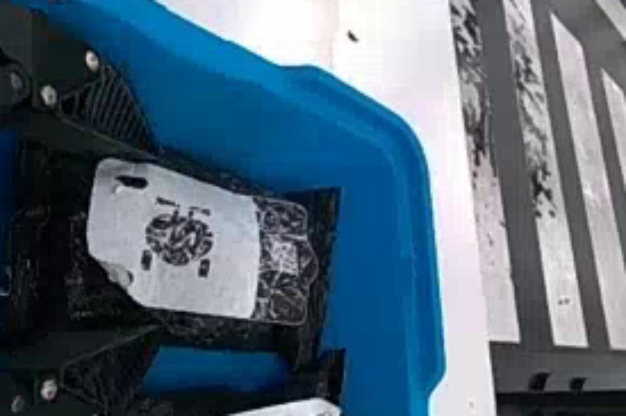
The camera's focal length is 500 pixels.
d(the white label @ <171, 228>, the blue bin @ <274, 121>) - 6 cm.
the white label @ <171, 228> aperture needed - 7 cm.
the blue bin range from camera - 20 cm.
